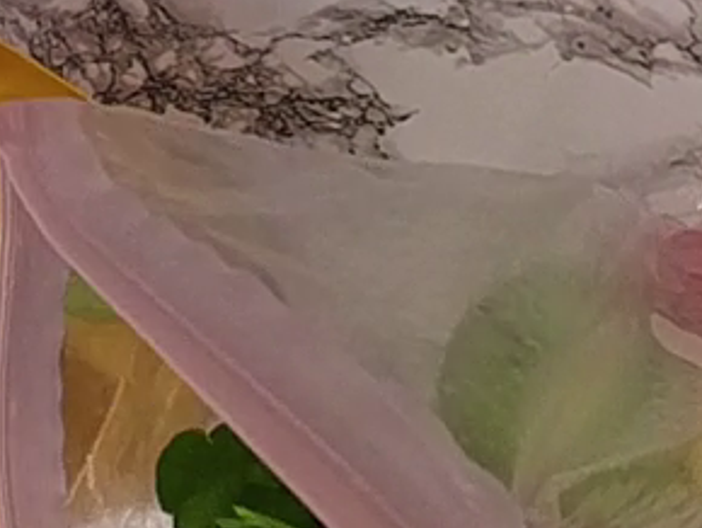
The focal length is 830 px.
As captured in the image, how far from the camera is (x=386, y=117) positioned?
1.402 ft

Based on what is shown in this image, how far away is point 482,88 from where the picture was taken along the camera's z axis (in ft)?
1.342

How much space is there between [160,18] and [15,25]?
133 mm

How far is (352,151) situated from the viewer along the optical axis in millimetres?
432

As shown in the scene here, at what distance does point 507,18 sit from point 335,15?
98mm

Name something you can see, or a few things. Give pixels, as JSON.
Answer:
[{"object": "pink zipper", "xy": [274, 388]}]

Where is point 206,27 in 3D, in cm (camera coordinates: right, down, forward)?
(-8.8, -13.8, 48.0)

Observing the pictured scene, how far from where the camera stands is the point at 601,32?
1.275 ft

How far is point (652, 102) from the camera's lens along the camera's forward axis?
0.375 meters

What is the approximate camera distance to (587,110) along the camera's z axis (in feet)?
1.270

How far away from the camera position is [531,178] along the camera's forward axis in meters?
0.392

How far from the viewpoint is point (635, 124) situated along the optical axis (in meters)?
0.377

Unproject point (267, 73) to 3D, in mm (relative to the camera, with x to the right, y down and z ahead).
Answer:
(-48, -105, 459)
